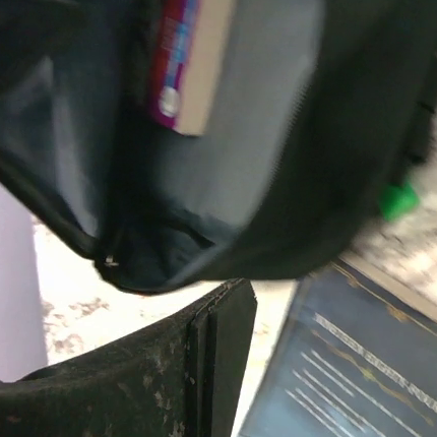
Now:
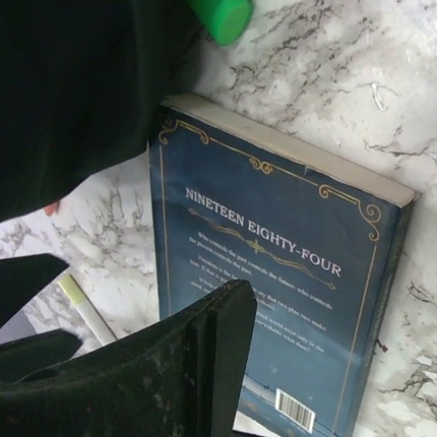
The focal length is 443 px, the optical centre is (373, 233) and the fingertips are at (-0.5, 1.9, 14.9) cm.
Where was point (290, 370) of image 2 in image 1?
out of view
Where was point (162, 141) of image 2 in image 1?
[311, 275]
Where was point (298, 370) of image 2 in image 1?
out of view
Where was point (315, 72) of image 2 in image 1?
out of view
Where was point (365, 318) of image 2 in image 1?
out of view
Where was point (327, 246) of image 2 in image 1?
[436, 388]
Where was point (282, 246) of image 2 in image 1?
[393, 379]
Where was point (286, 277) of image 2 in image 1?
[387, 406]
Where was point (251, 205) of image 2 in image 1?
[374, 340]
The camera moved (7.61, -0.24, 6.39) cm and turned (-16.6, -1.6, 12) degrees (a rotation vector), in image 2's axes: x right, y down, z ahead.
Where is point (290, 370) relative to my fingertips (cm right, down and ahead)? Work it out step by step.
Same point in image 1: out of view, so can't triangulate
Depth by eye ≈ 26.8 cm
Right of the camera = (x - centre x) * depth / focal length = (290 - 373) * 26.8 / 443 = -5.0 cm
Down from the camera = (y - centre y) * depth / focal length = (370 - 233) * 26.8 / 443 = 8.3 cm
Offset = (right, down, depth) - fingertips = (-5.0, 8.3, 26.8) - (-0.5, 1.9, 14.9) = (-4.5, 6.4, 11.9) cm
Between the fingers? no
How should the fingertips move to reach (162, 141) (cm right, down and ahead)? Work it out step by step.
Same point in image 1: (311, 275)
Lens distortion: small
Without the rotation = (311, 275) rotated by (16.6, 1.6, -12) degrees = (320, 157)
Disparity in x = 320 - 162 = 158 px
Pixels from centre = 320 - 373 = -53 px
Depth = (focal length * move right - pixels from centre * move ahead) / disparity = (443 * 7.61 - (-53) * 6.39) / 158 = (3371.23 - (-338.67)) / 158 = 3709.9 / 158 = 23.5 cm
Right of the camera = (x - centre x) * depth / focal length = (162 - 373) * 23.5 / 443 = -11.2 cm
Down from the camera = (y - centre y) * depth / focal length = (141 - 233) * 23.5 / 443 = -4.9 cm
Offset = (right, down, depth) - fingertips = (-11.2, -4.9, 23.5) - (-0.5, 1.9, 14.9) = (-10.7, -6.8, 8.6) cm
Between the fingers? no
